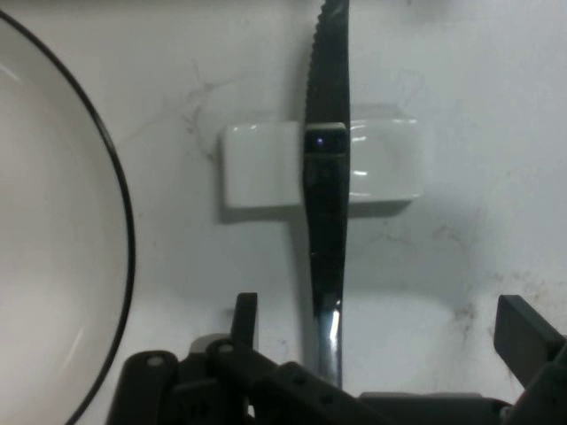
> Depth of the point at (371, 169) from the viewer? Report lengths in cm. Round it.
19 cm
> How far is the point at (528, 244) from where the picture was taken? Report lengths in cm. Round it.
21 cm
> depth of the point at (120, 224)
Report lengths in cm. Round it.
20 cm
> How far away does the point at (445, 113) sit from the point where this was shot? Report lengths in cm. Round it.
21 cm
